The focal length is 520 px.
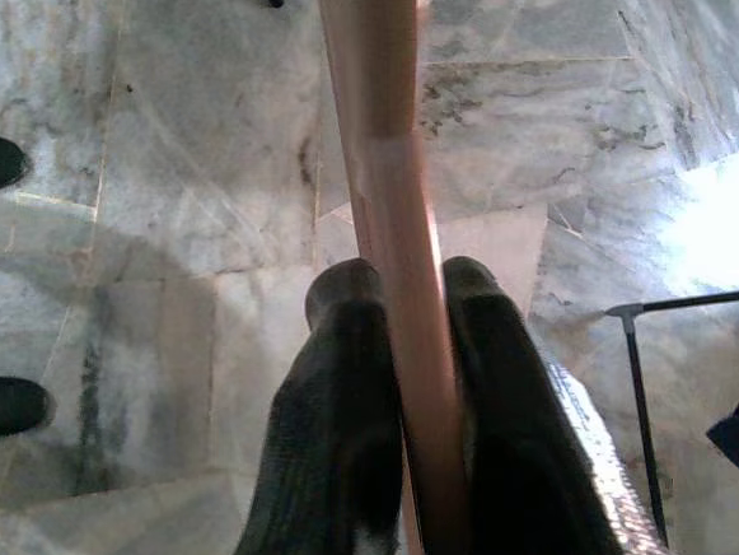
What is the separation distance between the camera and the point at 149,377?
686 millimetres

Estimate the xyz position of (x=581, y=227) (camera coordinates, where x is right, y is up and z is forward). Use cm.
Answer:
(43.7, 10.3, 107.5)

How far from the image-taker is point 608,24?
124.0 cm

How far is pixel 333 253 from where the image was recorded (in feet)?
2.718

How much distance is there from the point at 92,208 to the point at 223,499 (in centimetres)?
43.2

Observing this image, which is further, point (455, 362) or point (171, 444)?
point (171, 444)

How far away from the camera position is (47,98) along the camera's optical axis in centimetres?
69.1

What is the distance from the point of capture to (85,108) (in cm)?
70.9

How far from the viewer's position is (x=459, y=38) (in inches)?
40.28

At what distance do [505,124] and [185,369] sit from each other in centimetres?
75.2

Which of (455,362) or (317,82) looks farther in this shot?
(317,82)

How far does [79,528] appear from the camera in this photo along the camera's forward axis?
625mm

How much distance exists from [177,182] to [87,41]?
0.762 ft

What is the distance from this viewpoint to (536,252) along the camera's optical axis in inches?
39.74

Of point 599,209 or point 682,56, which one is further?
point 682,56

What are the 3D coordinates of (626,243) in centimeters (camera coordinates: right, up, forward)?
(55.4, 7.2, 112.8)

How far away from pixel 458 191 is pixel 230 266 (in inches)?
17.28

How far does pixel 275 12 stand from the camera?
86.4 centimetres

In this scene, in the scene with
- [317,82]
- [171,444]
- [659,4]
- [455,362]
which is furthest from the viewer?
[659,4]

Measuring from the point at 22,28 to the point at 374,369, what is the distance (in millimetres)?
858

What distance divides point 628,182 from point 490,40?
0.444 meters

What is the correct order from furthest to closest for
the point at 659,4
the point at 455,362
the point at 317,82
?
the point at 659,4, the point at 317,82, the point at 455,362

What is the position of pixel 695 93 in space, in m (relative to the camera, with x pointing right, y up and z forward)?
(0.836, 0.472, 1.345)
